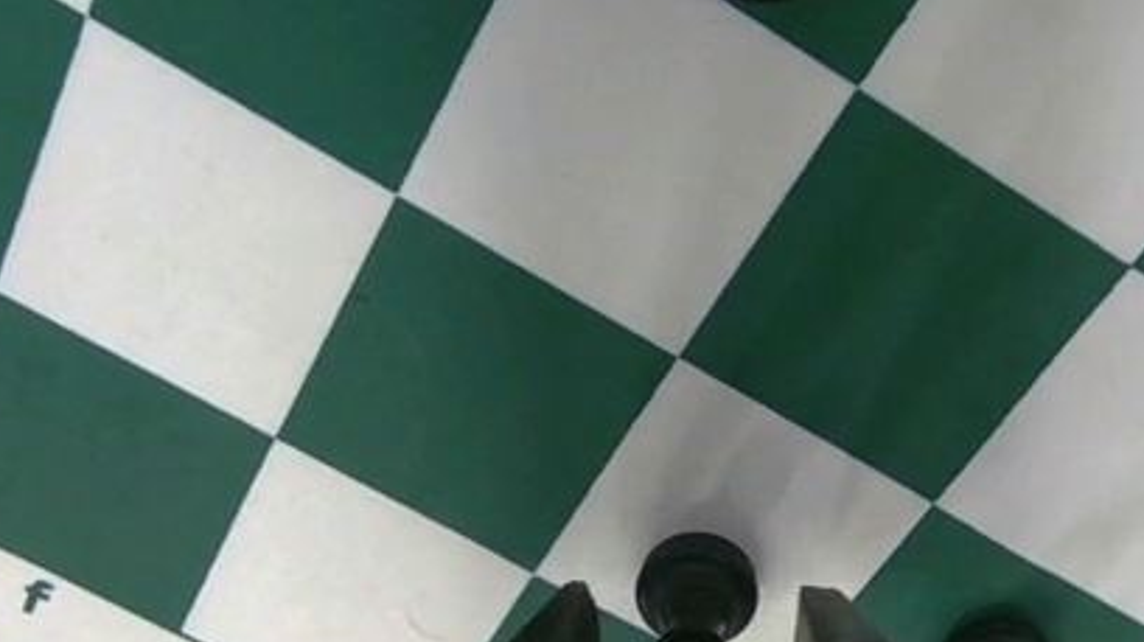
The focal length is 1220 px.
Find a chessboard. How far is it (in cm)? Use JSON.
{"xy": [203, 250], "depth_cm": 14.1}
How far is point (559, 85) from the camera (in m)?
0.130
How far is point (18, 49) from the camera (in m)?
0.131
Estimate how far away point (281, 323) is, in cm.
14.5
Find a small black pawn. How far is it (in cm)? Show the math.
Pixel: (699, 592)
Edges: (646, 620), (750, 620)
Size in pixels = 750 - 646 = 104 px
True size ≈ 1.3 cm
Distance = focal length × true size / size in pixels = 1220 × 1.3 / 104 = 15.2 cm
